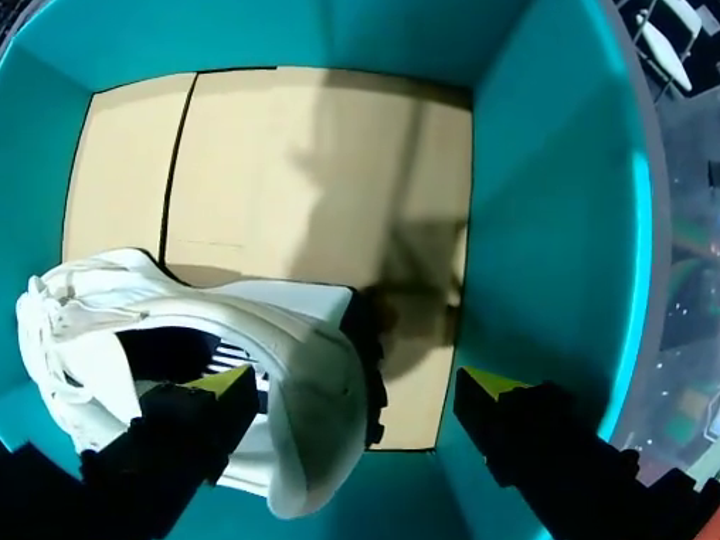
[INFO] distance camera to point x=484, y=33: 12.2 centimetres
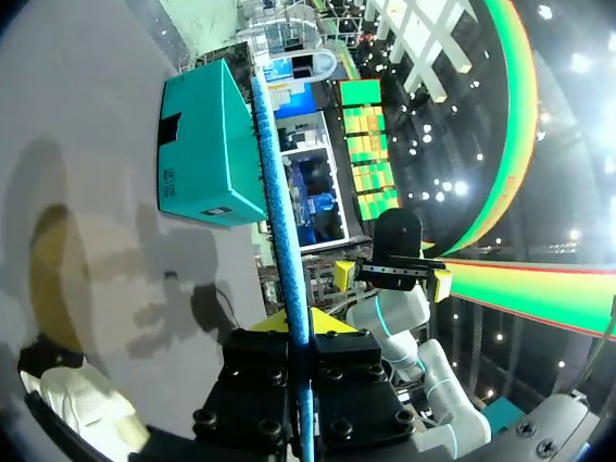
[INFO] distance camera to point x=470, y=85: 353.2 centimetres
